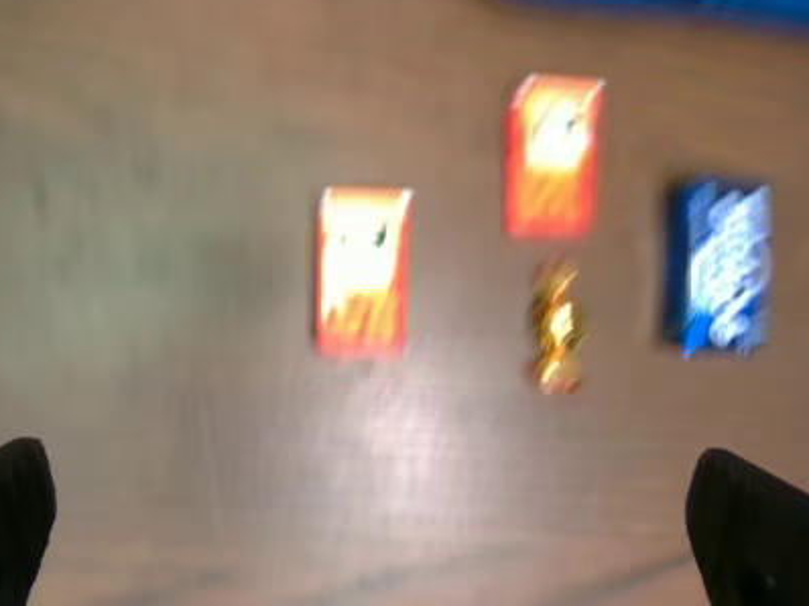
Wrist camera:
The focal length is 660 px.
With a tolerance of 1 inch, is the gripper pointed at the orange box at (362,243)?
1. No 2. Yes
-> 1. No
Along the approach direction, how far must the gripper still advance to reach the orange box at (362,243)?
1. 16.2 inches 2. 7.5 inches 3. 3.4 inches
-> 2. 7.5 inches
